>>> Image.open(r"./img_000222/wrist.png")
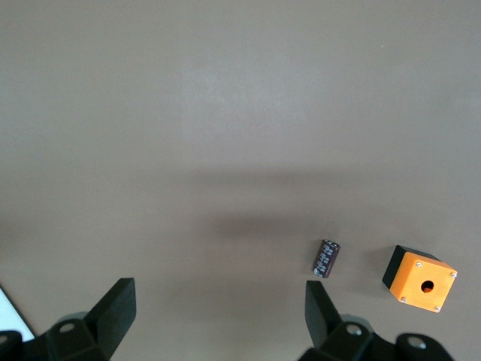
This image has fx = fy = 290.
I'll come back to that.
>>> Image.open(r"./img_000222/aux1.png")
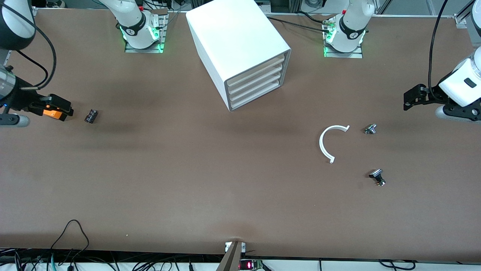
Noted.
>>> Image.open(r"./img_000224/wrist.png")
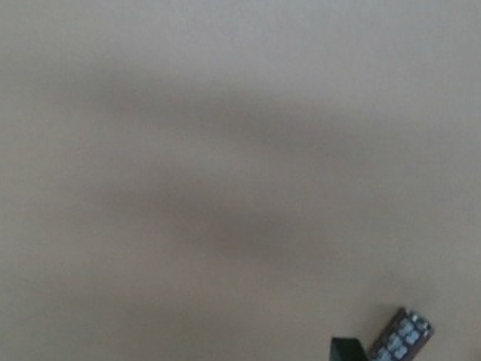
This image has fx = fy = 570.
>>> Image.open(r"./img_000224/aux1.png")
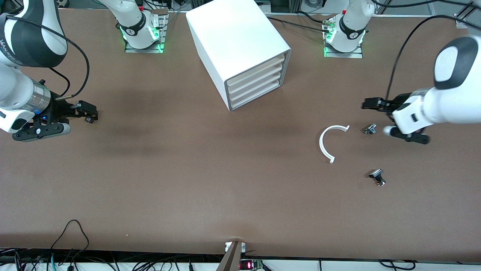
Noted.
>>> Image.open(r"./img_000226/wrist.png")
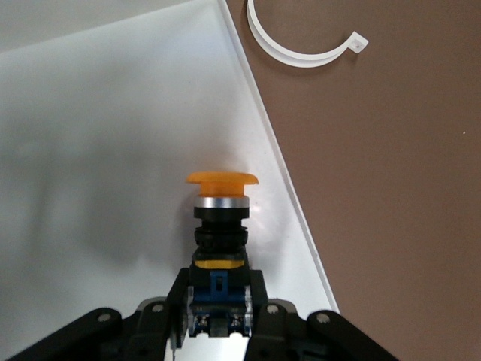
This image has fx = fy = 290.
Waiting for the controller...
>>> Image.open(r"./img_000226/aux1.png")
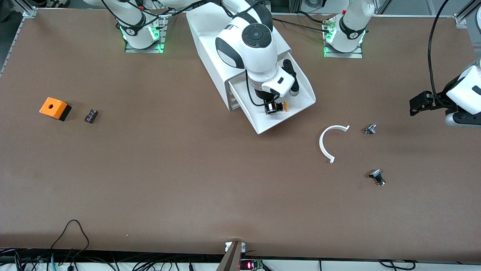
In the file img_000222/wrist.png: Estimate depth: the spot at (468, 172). The range from the camera to the spot at (468, 172) is 49.5 cm.
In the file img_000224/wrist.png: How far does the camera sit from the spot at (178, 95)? From where the picture was taken, the spot at (178, 95) is about 46.1 cm away.
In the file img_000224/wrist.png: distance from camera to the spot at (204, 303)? The distance between the lens and the spot at (204, 303) is 51.3 cm.
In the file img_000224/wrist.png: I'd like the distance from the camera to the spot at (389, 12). The depth at the spot at (389, 12) is 44.5 cm.
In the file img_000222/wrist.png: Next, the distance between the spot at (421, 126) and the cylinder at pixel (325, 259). A straight line from the spot at (421, 126) to the cylinder at pixel (325, 259) would be 27.6 cm long.
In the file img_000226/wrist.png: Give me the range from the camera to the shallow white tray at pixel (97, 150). Seen from the camera, the shallow white tray at pixel (97, 150) lies at a depth of 17.4 cm.
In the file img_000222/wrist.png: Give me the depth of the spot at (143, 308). Seen from the camera, the spot at (143, 308) lies at a depth of 56.1 cm.
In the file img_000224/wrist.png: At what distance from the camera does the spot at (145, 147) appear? Along the camera's viewing axis, the spot at (145, 147) is 47.3 cm out.
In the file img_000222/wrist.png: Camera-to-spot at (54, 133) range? Looking through the camera, the spot at (54, 133) is about 50.7 cm away.
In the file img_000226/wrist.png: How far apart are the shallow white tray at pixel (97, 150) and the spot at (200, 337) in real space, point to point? The Euclidean distance from the shallow white tray at pixel (97, 150) to the spot at (200, 337) measures 12.7 cm.
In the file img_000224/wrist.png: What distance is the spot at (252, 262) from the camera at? The camera is separated from the spot at (252, 262) by 50.2 cm.
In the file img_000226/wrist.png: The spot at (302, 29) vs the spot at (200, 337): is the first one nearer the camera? No.
